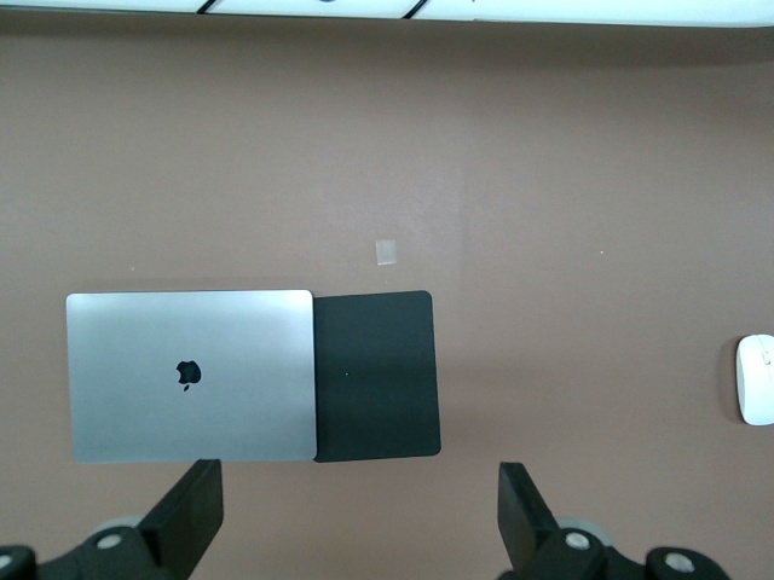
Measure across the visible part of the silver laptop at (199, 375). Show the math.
True span ≈ 30.1 cm
Endpoints: (69, 378), (313, 374)
Apparent span = √((313 - 69)² + (378 - 374)²) = 244 px
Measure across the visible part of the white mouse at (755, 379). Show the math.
True span ≈ 11.0 cm
Endpoints: (755, 335), (755, 424)
Apparent span = 424 - 335 = 89 px
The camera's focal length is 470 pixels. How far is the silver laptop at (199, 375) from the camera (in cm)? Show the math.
Depth = focal length · true span / apparent span = 470 · 30.1 / 244 = 58.0 cm
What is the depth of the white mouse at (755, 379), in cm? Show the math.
Depth = focal length · true span / apparent span = 470 · 11.0 / 89 = 58.1 cm
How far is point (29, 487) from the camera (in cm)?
58.8
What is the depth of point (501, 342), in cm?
58.1
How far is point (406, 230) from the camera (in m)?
0.578
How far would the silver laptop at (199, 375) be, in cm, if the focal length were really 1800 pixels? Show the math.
Depth = focal length · true span / apparent span = 1800 · 30.1 / 244 = 222.0 cm
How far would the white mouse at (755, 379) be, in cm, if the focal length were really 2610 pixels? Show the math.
Depth = focal length · true span / apparent span = 2610 · 11.0 / 89 = 322.6 cm
